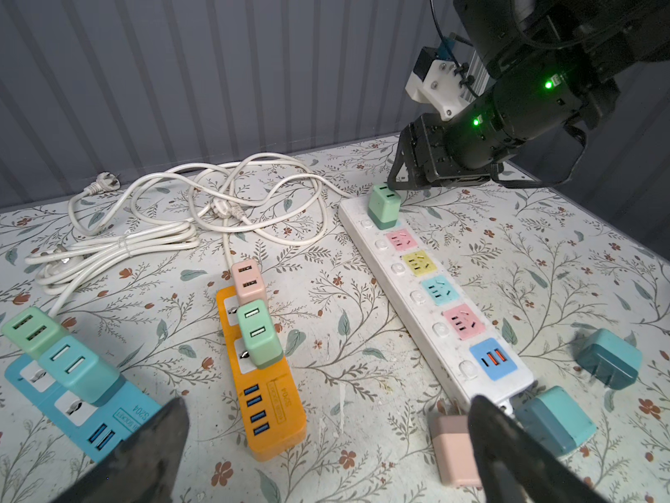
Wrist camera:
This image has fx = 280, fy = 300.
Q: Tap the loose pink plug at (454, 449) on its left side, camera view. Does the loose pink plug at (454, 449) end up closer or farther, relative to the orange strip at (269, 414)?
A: Farther
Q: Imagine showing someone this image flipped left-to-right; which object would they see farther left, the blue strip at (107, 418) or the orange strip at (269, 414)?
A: The orange strip
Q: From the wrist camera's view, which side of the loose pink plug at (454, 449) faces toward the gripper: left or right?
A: Left
